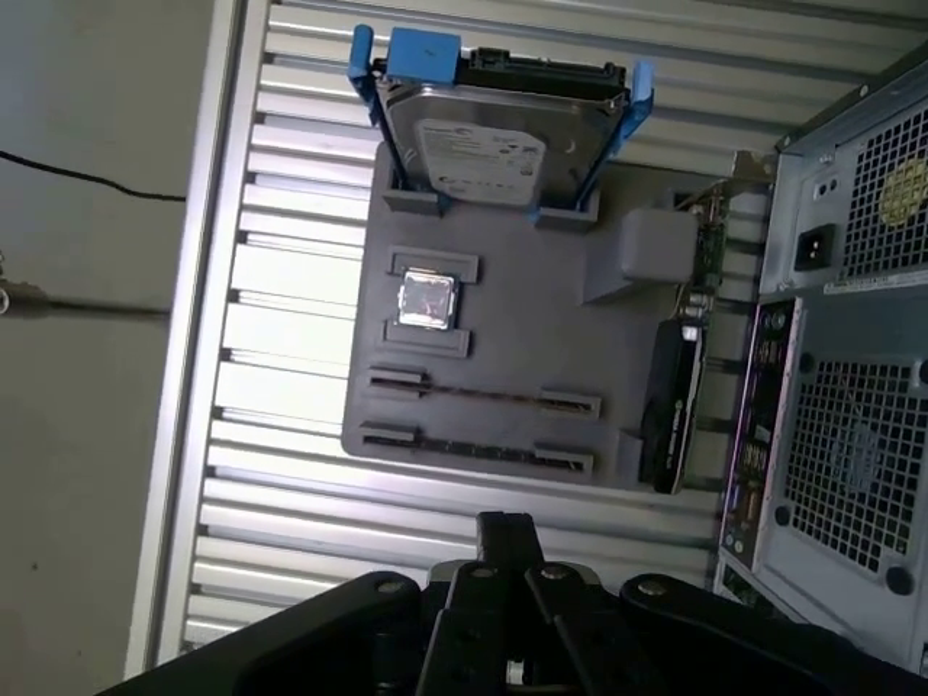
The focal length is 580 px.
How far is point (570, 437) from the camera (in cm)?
36.7
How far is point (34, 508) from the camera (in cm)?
120.9
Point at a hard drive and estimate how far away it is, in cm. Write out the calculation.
Location: (490, 126)
Edge pixels: (365, 104), (622, 142)
Span in the image = √((622 − 365)² + (142 − 104)²) = 260 px
Physical span ≈ 11.1 cm
Depth = focal length × physical span / span in the image = 580 × 11.1 / 260 = 24.8 cm
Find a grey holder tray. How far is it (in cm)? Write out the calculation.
Location: (529, 390)
Edge pixels: (495, 473), (525, 214)
Span in the image = √((525 − 495)² + (473 − 214)²) = 261 px
Physical span ≈ 16.7 cm
Depth = focal length × physical span / span in the image = 580 × 16.7 / 261 = 37.1 cm
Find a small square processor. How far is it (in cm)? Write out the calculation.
Location: (427, 300)
Edge pixels: (399, 295), (454, 303)
Span in the image = √((454 − 399)² + (303 − 295)²) = 56 px
Physical span ≈ 3.4 cm
Depth = focal length × physical span / span in the image = 580 × 3.4 / 56 = 35.2 cm
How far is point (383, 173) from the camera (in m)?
0.370
